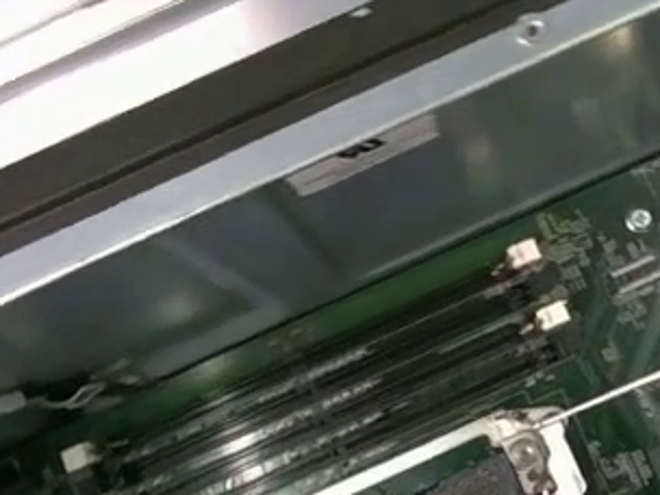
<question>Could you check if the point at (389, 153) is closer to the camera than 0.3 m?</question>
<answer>yes</answer>
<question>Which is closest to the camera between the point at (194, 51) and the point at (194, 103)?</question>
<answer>point at (194, 103)</answer>
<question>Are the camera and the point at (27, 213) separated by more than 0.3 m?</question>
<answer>no</answer>
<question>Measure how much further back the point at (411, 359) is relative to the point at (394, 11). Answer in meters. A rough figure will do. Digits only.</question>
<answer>0.14</answer>
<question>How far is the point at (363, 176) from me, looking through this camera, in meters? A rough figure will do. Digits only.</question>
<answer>0.18</answer>
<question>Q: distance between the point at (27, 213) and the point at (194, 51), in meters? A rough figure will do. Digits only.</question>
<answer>0.20</answer>
